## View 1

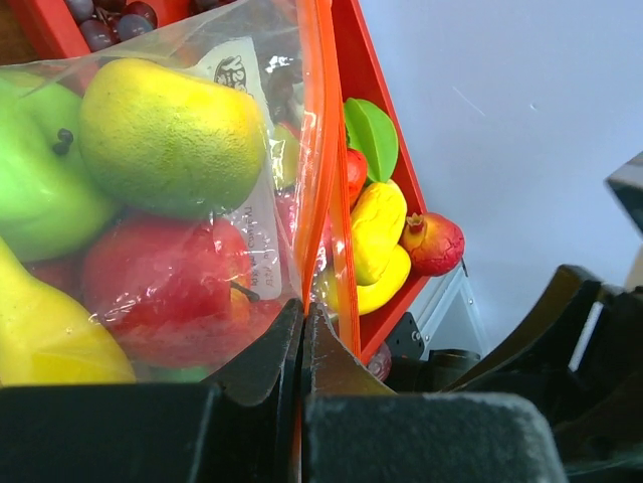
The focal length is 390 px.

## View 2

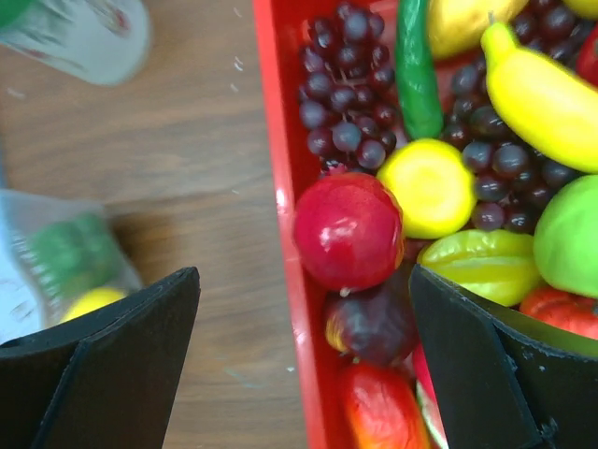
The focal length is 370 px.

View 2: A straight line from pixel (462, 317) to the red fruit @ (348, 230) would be 5 in long.
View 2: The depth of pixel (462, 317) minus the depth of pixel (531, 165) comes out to -5 in.
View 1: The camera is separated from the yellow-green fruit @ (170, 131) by 6 in.
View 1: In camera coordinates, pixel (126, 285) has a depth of 7 in.
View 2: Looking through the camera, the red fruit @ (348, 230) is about 8 in away.
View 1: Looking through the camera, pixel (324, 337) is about 4 in away.
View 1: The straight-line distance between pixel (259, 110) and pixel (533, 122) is 18 in.
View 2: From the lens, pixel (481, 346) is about 3 in away.
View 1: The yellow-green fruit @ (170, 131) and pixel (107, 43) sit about 4 in from each other.
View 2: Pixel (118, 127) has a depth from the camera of 15 in.
